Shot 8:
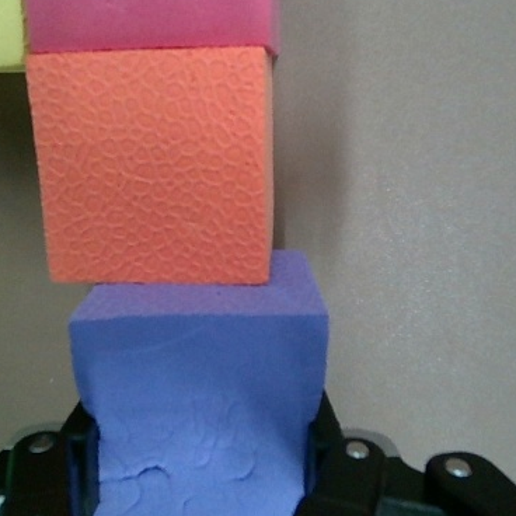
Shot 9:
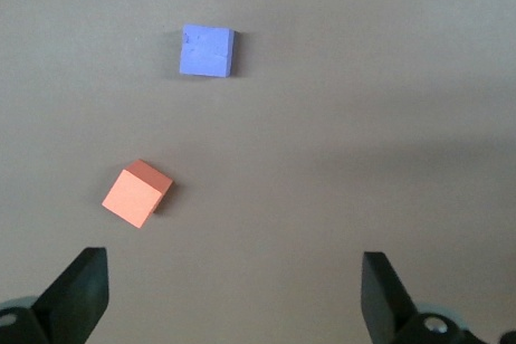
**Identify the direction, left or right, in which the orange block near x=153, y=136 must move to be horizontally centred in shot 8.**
right

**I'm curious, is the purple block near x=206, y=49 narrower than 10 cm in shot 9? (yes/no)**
yes

